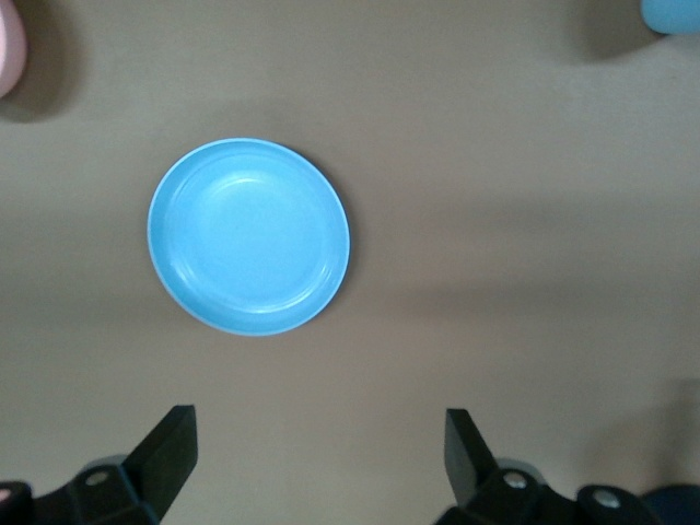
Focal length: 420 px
Prompt: If the hand keeps moving straight where it points, how far until the fingertips are level with the blue plate seen at (249, 234)?
Response: 27.4 cm.

Prompt: Tell me the sideways offset of the blue plate seen at (249, 234) relative to the end effector.
Response: 9.1 cm left.

